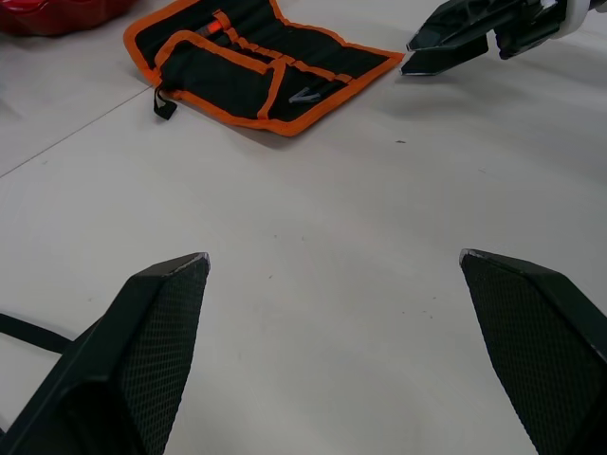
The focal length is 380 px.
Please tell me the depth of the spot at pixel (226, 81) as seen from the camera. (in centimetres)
32.9 cm.
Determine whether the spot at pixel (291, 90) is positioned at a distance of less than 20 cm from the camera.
No.
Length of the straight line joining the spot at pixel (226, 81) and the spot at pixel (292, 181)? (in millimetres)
130 mm.
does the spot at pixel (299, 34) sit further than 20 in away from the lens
No.
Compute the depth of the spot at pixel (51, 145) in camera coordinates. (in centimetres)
32.3 cm.
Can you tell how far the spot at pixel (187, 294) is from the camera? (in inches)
3.4 in.
